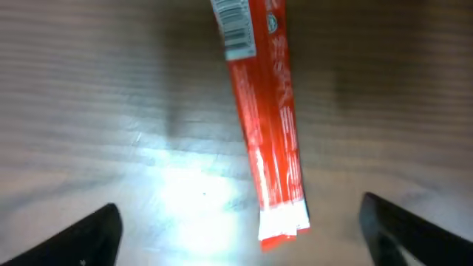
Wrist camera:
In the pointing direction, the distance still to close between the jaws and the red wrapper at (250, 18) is 50 millimeters.
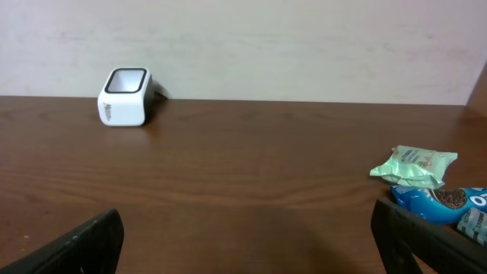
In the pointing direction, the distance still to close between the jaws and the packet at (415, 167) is 214 millimeters.
